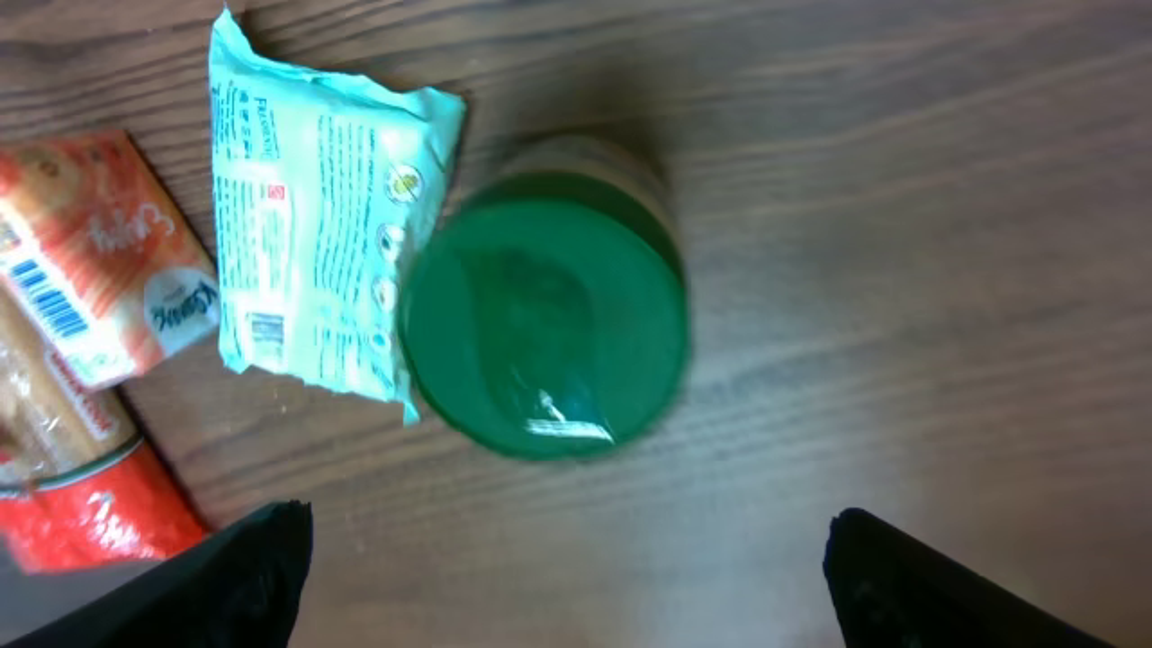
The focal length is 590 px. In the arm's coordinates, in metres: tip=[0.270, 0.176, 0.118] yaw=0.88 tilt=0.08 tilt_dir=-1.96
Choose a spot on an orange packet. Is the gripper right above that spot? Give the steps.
Orange packet: at (105, 267)
Where the gripper would land: (586, 397)
Gap right in the picture ≈ -0.155 m
Gap up in the picture ≈ 0.008 m
Picture right, in the arm's axes = (cos(yaw), sin(yaw)) = (cos(0.88), sin(0.88)) = (0.637, 0.771)
Picture up, in the arm's axes = (-sin(yaw), cos(yaw)) = (-0.771, 0.637)
Move = gap right × picture right + gap up × picture up = -0.155 × (0.637, 0.771) + 0.008 × (-0.771, 0.637) = (-0.105, -0.114) m
Goal = tip + move = (0.270, 0.176) + (-0.105, -0.114) = (0.165, 0.062) m
Length of the move = √((-0.105)² + (-0.114)²) = 0.155 m
Lined up (within 0.02 m)? 0.155 ≥ 0.02, so no
